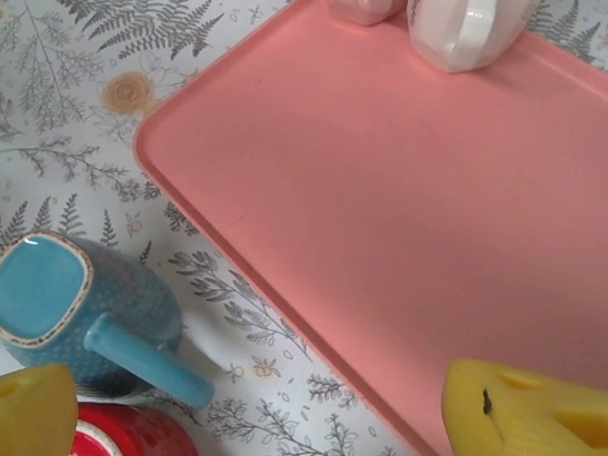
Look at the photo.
<question>If the goal is to get the red mug farther from the photo's vertical midline, should I tap its right or left side?</question>
<answer>Right.</answer>
<question>To move the lighter teal handle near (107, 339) toward the middle of the image, do I slide it left or right?</question>
<answer>Right.</answer>
